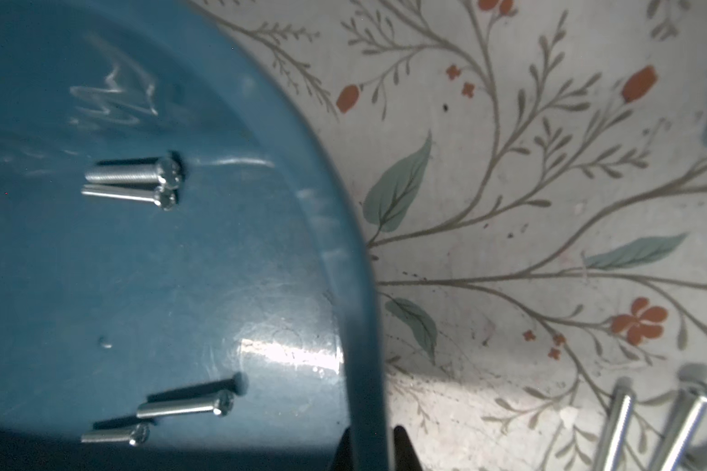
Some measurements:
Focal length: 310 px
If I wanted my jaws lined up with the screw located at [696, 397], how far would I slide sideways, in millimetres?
Probably 102 millimetres right.

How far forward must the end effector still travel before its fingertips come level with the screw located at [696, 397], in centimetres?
I'd say 1.0 centimetres.

